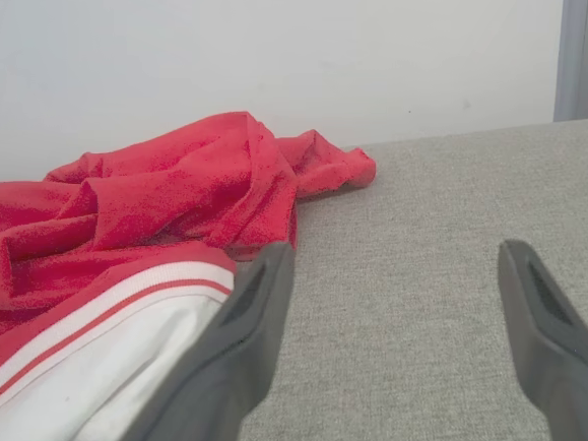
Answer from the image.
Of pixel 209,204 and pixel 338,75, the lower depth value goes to pixel 209,204.
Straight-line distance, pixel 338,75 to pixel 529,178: 25.7 cm.
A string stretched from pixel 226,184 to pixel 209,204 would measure 1.5 cm.
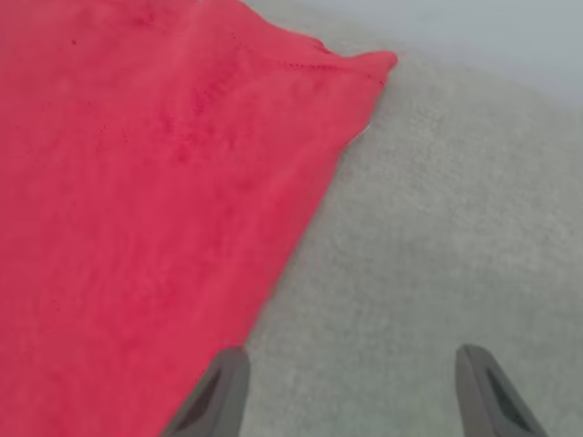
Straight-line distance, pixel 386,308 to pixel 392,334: 1.1 cm.
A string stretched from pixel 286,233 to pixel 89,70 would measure 13.2 cm.
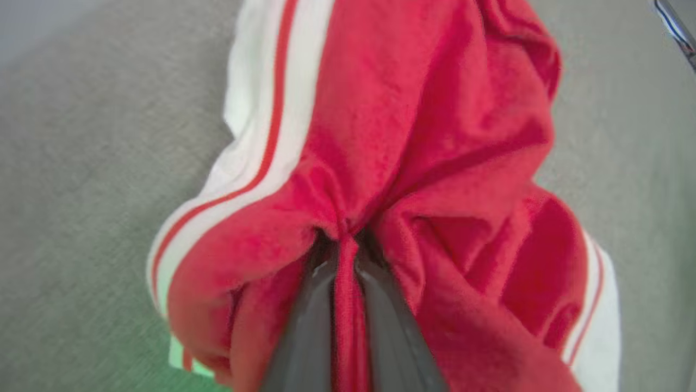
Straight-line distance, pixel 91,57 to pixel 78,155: 4.6 cm.
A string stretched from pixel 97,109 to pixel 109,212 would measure 4.6 cm.
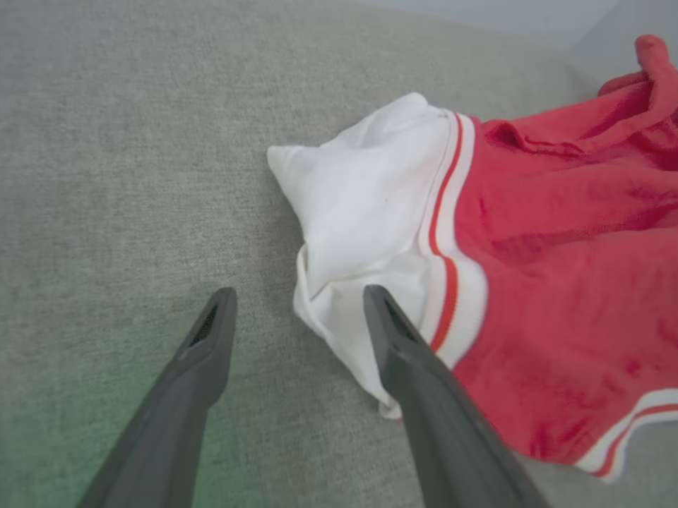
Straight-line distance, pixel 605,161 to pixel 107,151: 29.4 cm.
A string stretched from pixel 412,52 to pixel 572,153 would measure 12.2 cm.
